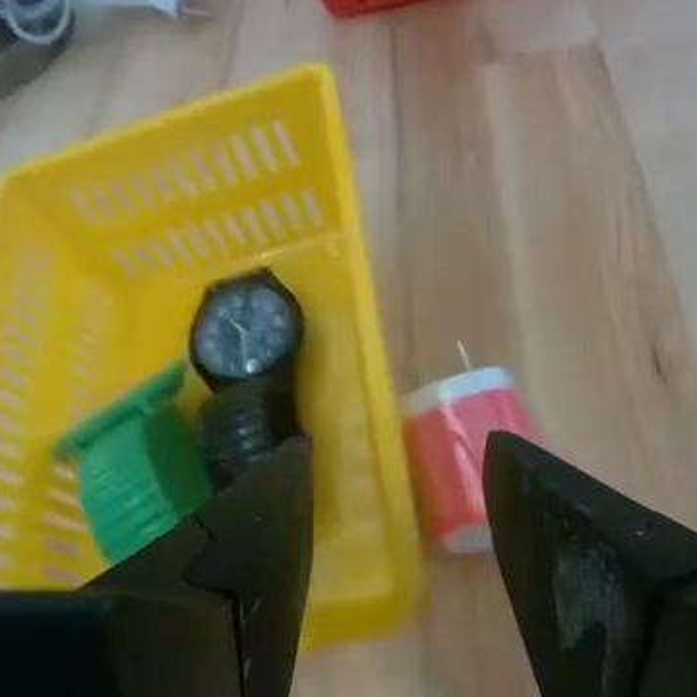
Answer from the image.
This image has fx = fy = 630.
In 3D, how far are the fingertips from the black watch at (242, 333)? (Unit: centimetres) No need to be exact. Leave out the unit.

9

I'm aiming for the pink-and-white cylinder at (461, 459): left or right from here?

right

